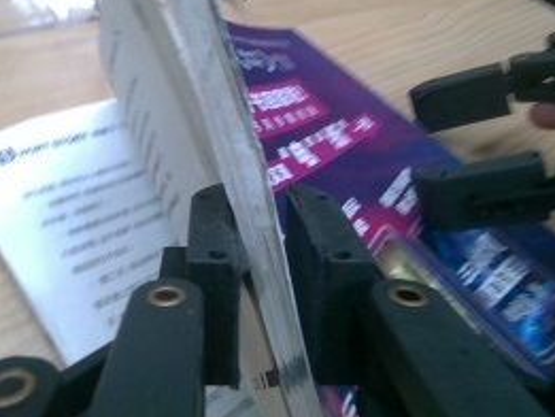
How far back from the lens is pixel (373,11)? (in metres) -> 0.319 metres
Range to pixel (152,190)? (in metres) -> 0.170 metres
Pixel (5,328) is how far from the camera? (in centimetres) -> 12.9 centimetres
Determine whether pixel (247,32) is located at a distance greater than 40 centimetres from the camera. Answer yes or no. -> No
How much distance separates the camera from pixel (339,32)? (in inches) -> 11.4 inches
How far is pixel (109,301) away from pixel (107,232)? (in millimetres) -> 25 millimetres
